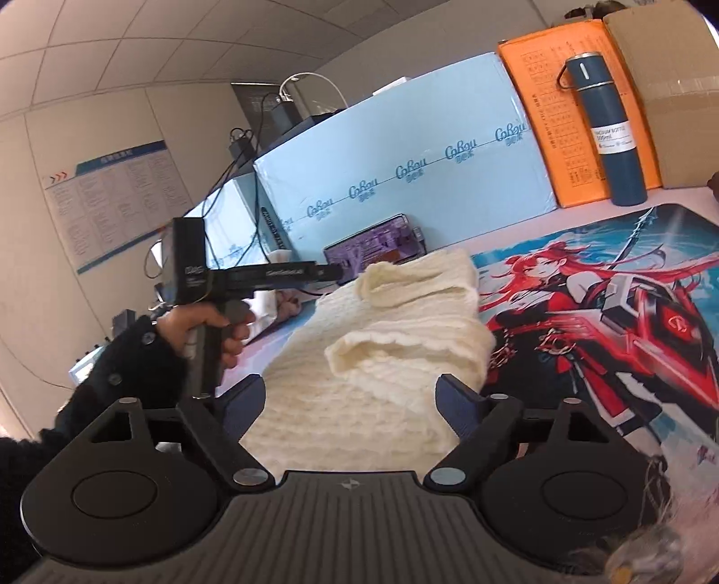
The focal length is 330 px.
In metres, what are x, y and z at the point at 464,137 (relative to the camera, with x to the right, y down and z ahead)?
(0.179, -0.249, 0.452)

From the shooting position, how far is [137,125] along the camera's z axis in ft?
6.922

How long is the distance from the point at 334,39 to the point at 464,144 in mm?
3806

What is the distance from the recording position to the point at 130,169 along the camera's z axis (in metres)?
2.059

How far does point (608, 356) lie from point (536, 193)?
0.383m

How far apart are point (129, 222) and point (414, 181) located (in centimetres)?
231.0

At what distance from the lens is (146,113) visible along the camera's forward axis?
2182 millimetres

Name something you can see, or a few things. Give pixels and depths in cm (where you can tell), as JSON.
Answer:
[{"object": "illustrated desk mat", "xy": [607, 315], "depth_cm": 19.3}, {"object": "cream knitted sweater", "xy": [382, 360]}]

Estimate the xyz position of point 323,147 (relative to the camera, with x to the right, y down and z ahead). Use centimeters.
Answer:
(-4.1, -25.6, 52.2)

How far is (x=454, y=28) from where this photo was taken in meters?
2.787

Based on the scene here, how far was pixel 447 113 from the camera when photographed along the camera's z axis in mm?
443

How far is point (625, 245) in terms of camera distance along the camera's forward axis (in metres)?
0.257

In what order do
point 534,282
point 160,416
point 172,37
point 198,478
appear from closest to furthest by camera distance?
1. point 198,478
2. point 160,416
3. point 534,282
4. point 172,37

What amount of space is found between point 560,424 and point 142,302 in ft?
8.113

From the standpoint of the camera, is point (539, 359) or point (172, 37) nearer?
point (539, 359)

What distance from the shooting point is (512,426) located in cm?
7.3

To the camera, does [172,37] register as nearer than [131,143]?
Yes

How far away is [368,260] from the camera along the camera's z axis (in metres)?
0.567
